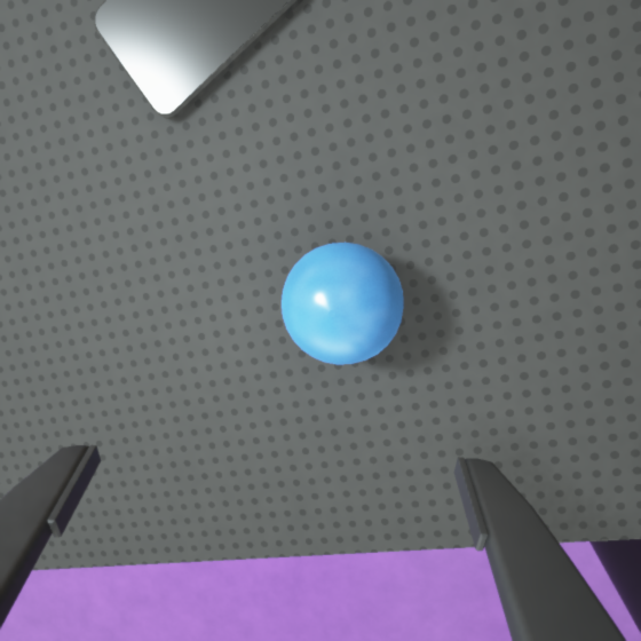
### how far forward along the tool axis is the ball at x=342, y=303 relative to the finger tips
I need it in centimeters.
roughly 11.1 cm

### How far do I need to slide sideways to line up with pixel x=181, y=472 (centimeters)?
left: 9.0 cm

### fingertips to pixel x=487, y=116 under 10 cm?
no

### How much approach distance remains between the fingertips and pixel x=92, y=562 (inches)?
roughly 5.0 in

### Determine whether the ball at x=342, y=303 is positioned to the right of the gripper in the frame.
yes

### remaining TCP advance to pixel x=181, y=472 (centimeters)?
roughly 14.5 cm

